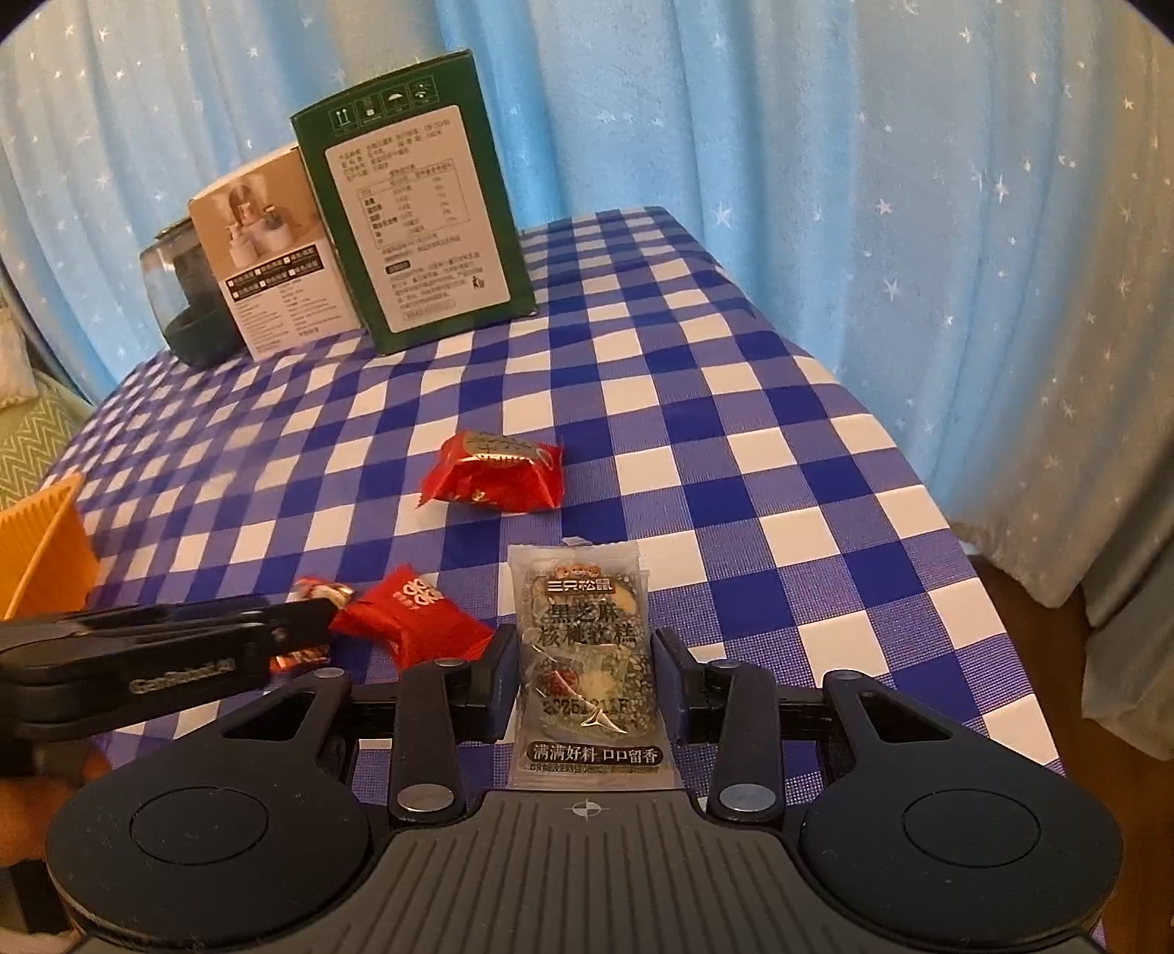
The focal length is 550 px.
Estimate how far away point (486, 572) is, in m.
0.23
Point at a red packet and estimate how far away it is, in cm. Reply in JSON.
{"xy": [405, 614], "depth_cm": 19.3}
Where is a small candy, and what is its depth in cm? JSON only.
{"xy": [511, 475], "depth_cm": 24.2}
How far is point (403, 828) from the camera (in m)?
0.05
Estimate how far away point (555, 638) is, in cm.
13.7
